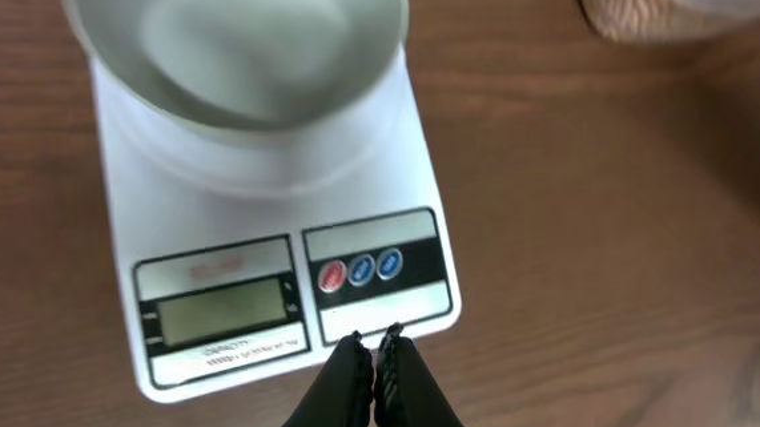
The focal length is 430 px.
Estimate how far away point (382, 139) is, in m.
0.220
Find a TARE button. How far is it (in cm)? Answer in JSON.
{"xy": [362, 268], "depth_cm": 21.0}
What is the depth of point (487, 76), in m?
0.275
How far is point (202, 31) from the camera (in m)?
0.194
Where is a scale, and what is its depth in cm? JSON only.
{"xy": [282, 237], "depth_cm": 20.2}
